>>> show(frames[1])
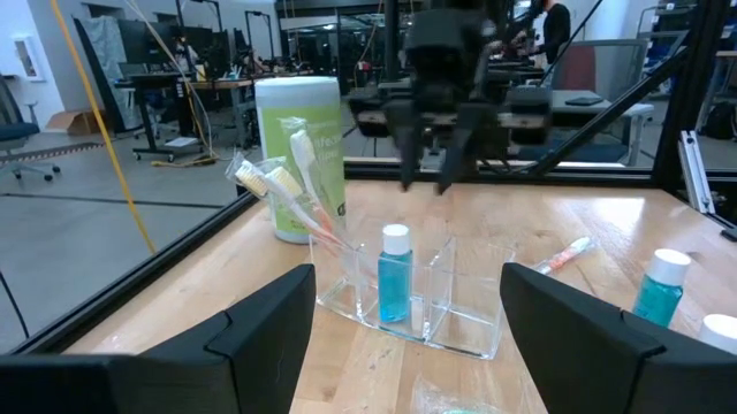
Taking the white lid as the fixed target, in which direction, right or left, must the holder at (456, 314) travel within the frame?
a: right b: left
a
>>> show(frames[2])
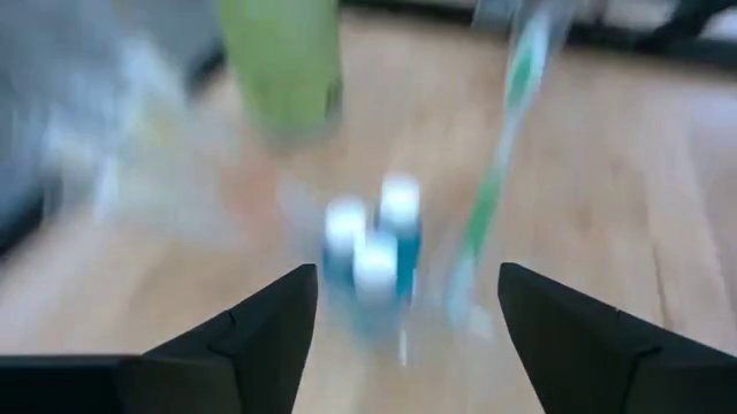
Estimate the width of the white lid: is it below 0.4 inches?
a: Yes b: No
b
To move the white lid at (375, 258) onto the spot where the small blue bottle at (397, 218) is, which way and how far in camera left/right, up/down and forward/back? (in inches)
0.5 inches to the right, then 0.8 inches up, then 0.7 inches forward
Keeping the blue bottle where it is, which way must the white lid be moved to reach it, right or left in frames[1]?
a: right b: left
b
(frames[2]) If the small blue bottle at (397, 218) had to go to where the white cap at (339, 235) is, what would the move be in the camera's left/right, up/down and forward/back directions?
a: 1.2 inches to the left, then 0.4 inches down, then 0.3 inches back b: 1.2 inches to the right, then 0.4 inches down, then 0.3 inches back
a
